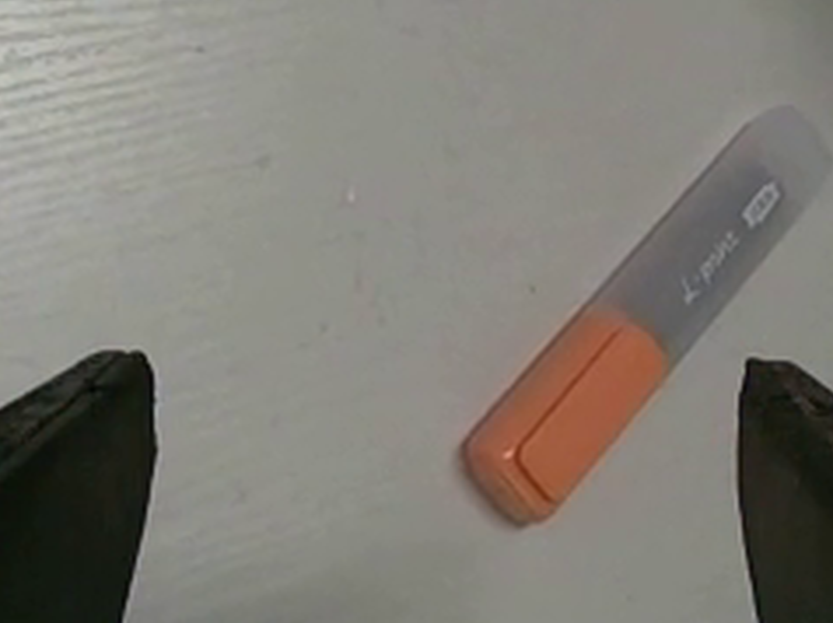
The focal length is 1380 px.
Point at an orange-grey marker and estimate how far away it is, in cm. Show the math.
Location: (610, 358)
Endpoints: (610, 278), (691, 345)
Size in pixels = sqrt((691 - 610)**2 + (345 - 278)**2) = 105 px
Actual size ~ 2.4 cm
Depth = focal length * actual size / size in pixels = 1380 * 2.4 / 105 = 31.5 cm
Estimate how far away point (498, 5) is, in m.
0.301
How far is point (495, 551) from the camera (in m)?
0.286
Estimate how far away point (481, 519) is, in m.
0.286
